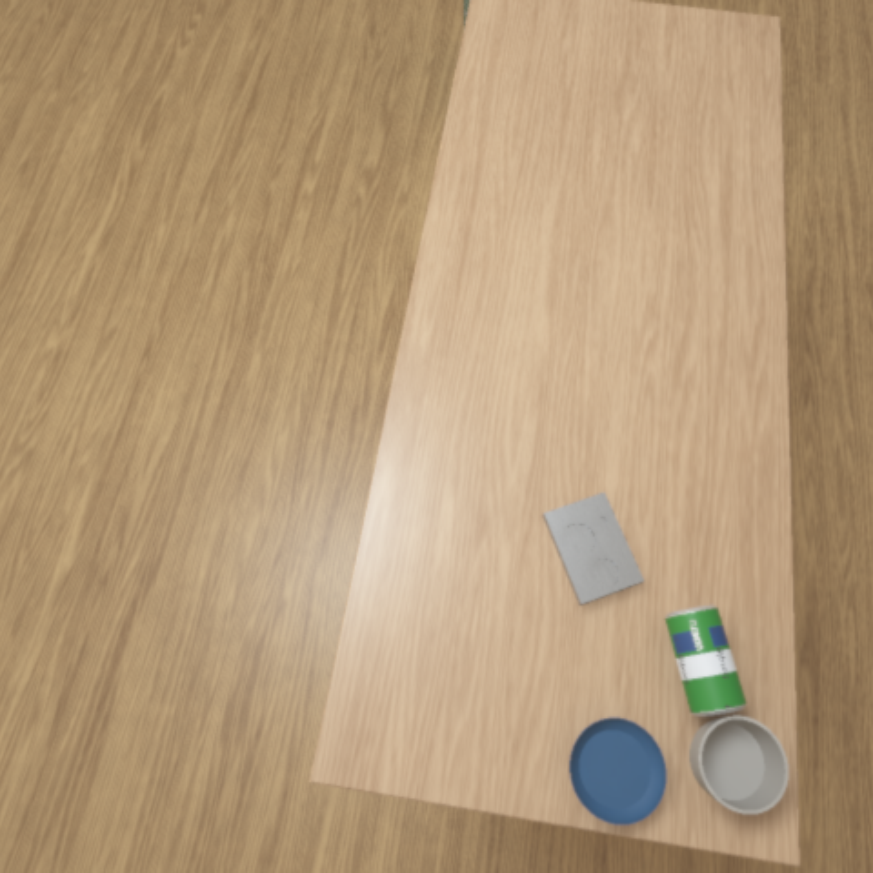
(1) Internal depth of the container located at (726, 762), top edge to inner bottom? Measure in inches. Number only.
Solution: 1.8
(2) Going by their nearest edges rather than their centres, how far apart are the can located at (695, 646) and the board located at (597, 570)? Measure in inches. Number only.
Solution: 1.9
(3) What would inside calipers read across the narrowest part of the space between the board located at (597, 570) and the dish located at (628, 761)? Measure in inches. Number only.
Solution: 5.4
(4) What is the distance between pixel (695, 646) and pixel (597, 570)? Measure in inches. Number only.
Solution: 5.9
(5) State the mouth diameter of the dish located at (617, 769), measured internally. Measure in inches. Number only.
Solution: 4.4
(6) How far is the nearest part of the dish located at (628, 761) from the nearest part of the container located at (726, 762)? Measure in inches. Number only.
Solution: 1.3
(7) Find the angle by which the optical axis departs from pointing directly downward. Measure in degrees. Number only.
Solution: 21
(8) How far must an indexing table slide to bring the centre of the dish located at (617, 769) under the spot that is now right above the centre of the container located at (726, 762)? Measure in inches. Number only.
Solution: 5.5
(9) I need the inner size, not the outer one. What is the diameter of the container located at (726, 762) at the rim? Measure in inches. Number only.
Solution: 3.7
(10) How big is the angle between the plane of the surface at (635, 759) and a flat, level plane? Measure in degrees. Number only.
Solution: 0
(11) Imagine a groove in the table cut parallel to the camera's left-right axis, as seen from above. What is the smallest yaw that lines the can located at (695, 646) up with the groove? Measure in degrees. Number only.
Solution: 81
